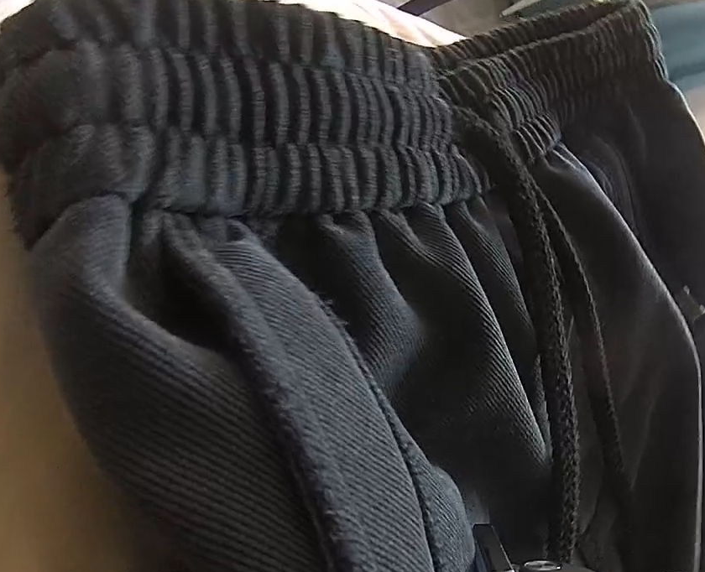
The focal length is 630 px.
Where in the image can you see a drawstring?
(561, 342)

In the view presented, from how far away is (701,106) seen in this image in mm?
1610

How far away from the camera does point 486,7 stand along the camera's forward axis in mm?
1682

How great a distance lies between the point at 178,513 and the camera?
7.1 centimetres

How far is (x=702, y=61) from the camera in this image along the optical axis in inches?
59.41

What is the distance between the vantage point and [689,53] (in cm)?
152.4

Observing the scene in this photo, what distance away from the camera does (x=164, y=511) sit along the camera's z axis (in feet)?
0.235

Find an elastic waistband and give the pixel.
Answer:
(258, 116)

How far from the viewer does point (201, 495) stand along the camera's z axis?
0.072 meters

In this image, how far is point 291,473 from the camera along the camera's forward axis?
0.074 meters
